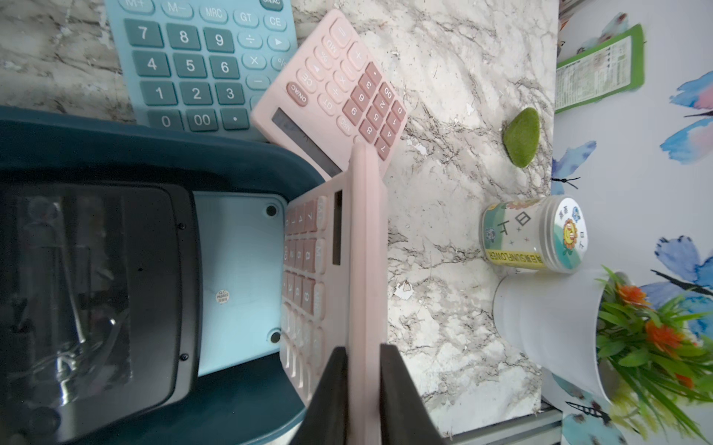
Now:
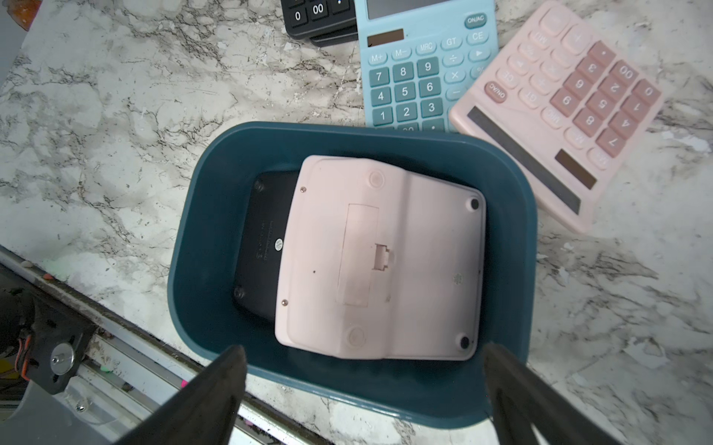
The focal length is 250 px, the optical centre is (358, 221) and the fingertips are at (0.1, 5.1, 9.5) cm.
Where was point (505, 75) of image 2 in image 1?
[305, 78]
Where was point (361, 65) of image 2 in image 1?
[105, 3]
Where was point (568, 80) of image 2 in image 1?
[354, 93]
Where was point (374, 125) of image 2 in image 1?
[148, 105]
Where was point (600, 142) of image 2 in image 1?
[376, 148]
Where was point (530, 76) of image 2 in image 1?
[325, 83]
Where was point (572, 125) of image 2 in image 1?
[358, 133]
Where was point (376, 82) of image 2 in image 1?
[140, 41]
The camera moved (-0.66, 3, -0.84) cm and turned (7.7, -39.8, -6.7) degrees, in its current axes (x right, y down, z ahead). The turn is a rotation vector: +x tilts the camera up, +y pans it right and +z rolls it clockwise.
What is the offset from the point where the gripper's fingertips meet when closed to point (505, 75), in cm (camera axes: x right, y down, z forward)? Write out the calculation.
Same point in image 1: (305, 78)
Lens distortion: small
Corrected for the turn = (305, 78) rotated by (-7.7, 39.8, 6.7) degrees = (505, 111)
Parallax in y = 111 - 75 = 36 px
Pixels from centre = 111 - 221 = -110 px
Depth = (focal length · move down - pixels from centre · move ahead) / parallax = (250 · 3 - (-110) · (-0.84)) / 36 = (750 - 92.4) / 36 = 657.6 / 36 = 18.3 cm
Right of the camera ≈ 10.8 cm
Down from the camera ≈ -10.0 cm
From the fingertips = (right, down, depth) - fingertips = (10.8, -10.0, 18.3) - (0.1, 5.1, 9.5) = (10.7, -15.1, 8.8) cm
Between the fingers? no
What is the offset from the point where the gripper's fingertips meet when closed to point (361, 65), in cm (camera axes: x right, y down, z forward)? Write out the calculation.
Same point in image 1: (105, 3)
Lens distortion: small
Corrected for the turn = (105, 3) rotated by (-7.7, 39.8, 6.7) degrees = (356, 93)
Parallax in y = 93 - 65 = 28 px
Pixels from centre = 93 - 221 = -128 px
Depth = (focal length · move down - pixels from centre · move ahead) / parallax = (250 · 3 - (-128) · (-0.84)) / 28 = (750 - 107.52) / 28 = 642.48 / 28 = 22.9 cm
Right of the camera ≈ 0.3 cm
Down from the camera ≈ -13.3 cm
From the fingertips = (right, down, depth) - fingertips = (0.3, -13.3, 22.9) - (0.1, 5.1, 9.5) = (0.2, -18.4, 13.4) cm
Between the fingers? no
